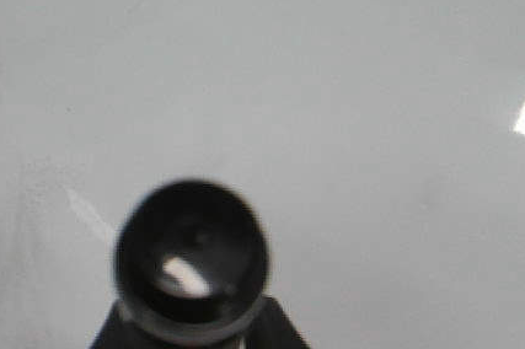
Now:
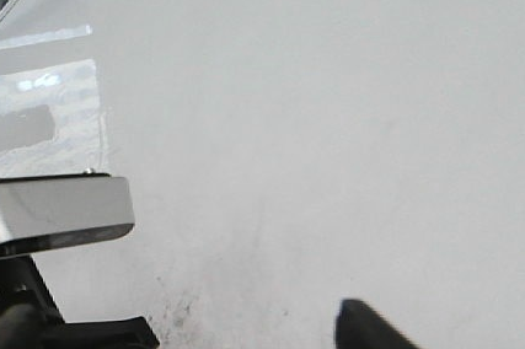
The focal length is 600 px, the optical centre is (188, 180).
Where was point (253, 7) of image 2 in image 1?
out of view
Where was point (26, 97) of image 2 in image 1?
out of view
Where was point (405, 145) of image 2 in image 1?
out of view
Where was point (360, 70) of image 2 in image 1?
out of view
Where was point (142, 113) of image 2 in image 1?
out of view
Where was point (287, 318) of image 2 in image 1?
out of view
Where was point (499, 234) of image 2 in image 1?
[267, 45]
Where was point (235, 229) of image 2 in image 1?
out of view
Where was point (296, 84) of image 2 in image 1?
out of view
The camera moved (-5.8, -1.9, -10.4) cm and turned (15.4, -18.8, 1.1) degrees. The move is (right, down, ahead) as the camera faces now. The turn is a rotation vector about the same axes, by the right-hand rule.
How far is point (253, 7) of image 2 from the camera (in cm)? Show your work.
Same point in image 1: out of view, so can't triangulate
Estimated depth ≈ 48.8 cm
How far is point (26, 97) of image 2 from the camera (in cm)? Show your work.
Same point in image 1: out of view, so can't triangulate
Estimated depth ≈ 68.6 cm
